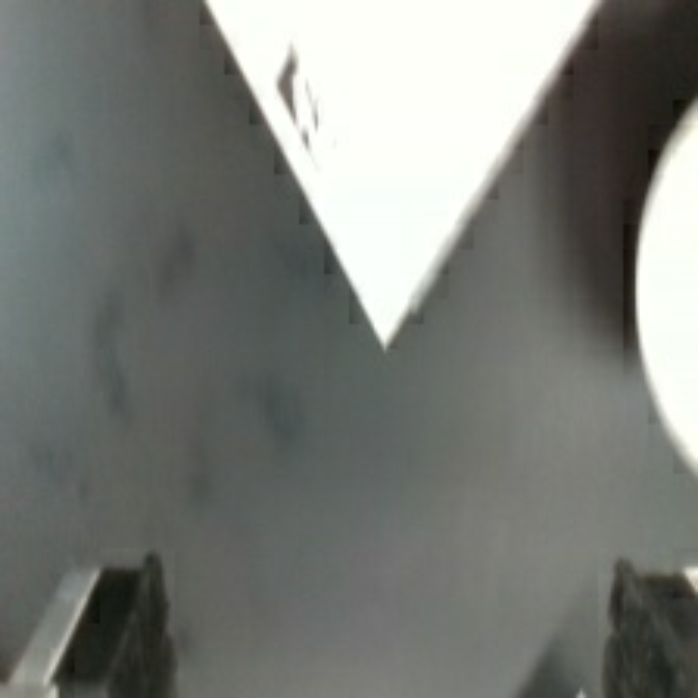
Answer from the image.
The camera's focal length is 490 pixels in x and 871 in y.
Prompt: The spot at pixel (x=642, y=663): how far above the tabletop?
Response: It's 9.4 centimetres up.

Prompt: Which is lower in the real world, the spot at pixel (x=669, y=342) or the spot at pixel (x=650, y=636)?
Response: The spot at pixel (x=669, y=342) is lower.

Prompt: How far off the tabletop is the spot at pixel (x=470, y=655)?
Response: Its height is 0.0 centimetres.

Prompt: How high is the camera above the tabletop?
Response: The camera is at 15.6 centimetres.

